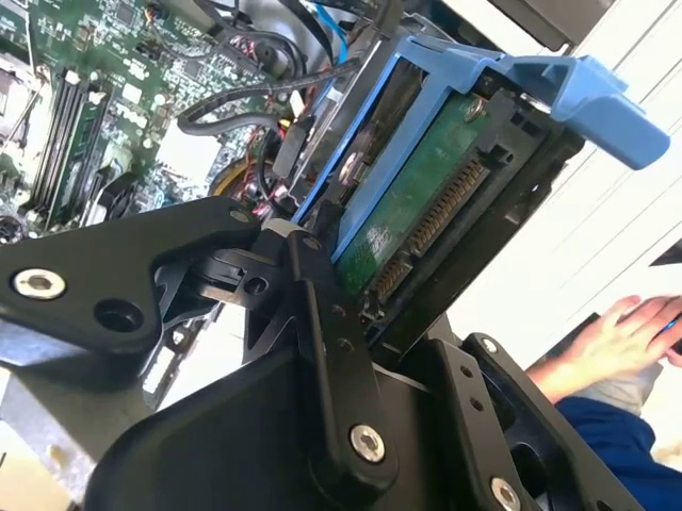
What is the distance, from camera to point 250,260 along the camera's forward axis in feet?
0.353

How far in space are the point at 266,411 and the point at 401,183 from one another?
0.070m

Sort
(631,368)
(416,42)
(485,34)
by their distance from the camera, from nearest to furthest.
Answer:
(416,42) < (485,34) < (631,368)

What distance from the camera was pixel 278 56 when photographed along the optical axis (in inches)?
13.17

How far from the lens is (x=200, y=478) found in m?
0.056

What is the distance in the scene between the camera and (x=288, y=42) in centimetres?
32.7

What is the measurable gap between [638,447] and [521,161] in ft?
2.823

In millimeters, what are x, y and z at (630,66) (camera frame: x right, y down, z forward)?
(234, -151, 335)

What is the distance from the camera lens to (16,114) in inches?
14.10

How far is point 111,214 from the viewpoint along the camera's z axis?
34.7 centimetres

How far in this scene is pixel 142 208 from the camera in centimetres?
39.9

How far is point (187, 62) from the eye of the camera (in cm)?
33.5

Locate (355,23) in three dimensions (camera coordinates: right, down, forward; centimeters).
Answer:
(1.0, -13.8, 25.1)

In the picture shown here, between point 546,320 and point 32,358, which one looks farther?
point 546,320

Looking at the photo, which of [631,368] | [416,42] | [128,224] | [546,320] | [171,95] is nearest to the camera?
[128,224]

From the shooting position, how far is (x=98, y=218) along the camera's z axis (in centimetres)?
33.3

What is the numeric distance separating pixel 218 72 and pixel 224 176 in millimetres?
90

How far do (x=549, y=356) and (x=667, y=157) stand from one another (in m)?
0.358

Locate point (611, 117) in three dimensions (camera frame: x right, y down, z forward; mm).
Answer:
(48, -24, 74)

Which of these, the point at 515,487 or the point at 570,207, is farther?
the point at 570,207

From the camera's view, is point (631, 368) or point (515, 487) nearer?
point (515, 487)

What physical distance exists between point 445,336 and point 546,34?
0.151 meters

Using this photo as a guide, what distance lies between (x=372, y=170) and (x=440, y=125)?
0.032 metres
